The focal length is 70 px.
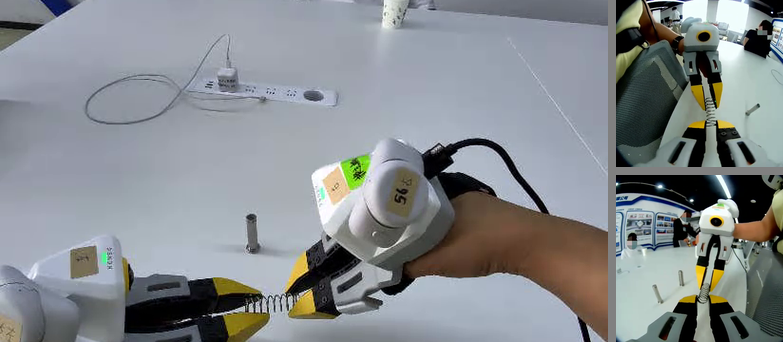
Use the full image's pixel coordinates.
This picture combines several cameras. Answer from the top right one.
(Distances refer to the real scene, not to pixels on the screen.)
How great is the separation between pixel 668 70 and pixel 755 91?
31.2cm

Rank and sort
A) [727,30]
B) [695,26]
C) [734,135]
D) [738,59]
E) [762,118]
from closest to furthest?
1. [734,135]
2. [695,26]
3. [762,118]
4. [738,59]
5. [727,30]

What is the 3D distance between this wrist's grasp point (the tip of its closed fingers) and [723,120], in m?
0.07

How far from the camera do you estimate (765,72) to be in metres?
0.29

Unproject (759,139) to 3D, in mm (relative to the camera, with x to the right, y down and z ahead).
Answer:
(160, 160, 108)

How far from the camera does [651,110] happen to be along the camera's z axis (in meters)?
0.16

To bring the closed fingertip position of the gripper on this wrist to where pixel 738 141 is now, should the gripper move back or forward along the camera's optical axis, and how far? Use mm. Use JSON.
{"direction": "back", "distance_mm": 79}

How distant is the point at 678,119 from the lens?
0.577ft

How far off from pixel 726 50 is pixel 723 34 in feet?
8.69

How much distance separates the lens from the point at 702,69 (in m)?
0.19

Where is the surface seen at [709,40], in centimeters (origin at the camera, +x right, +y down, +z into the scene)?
(1.6, -8.4, 12.7)

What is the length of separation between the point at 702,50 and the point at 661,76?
5.16 inches

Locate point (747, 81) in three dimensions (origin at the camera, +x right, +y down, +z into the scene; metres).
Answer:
(0.191, -0.011, 0.252)

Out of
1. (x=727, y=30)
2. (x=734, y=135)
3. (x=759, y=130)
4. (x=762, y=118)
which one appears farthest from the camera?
(x=727, y=30)

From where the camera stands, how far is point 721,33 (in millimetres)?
2301

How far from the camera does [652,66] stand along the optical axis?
0.527 ft

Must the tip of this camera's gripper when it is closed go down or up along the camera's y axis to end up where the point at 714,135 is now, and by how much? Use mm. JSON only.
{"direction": "down", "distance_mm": 61}

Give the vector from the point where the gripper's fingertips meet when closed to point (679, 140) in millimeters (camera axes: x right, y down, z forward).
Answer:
(-45, -15, -71)

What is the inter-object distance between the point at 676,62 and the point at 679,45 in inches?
2.07

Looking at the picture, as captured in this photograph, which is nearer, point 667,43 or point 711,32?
point 711,32

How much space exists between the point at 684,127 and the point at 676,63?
0.18 m

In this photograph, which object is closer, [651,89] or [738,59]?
[651,89]

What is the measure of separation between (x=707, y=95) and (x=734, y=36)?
201.3cm

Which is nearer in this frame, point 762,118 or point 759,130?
point 759,130

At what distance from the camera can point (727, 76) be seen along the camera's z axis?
0.27 m

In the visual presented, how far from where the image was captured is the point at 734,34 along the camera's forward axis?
57.02 inches

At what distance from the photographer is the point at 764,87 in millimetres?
224
